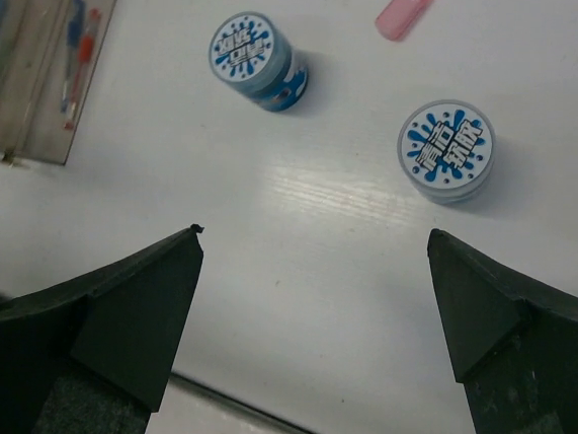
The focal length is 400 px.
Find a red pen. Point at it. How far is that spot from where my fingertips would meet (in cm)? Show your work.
Where the fingertips would meet: at (313, 239), depth ≈ 14.9 cm
Red pen: at (87, 45), depth ≈ 47.4 cm
Forward = object depth - fingertip depth = 47.4 - 14.9 = 32.5 cm
Right of the fingertips ≈ -28.5 cm
Down from the fingertips ≈ -19.2 cm
Distance = √(forward² + right² + down²) = √(32.5² + (-28.5)² + (-19.2)²) = 47.3 cm
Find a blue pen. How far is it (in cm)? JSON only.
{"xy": [75, 24], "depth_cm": 48.4}
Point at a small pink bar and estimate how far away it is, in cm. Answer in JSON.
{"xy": [395, 21], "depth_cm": 35.0}
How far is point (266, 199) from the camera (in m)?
0.374
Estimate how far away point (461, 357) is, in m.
0.114
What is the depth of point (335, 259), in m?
0.345
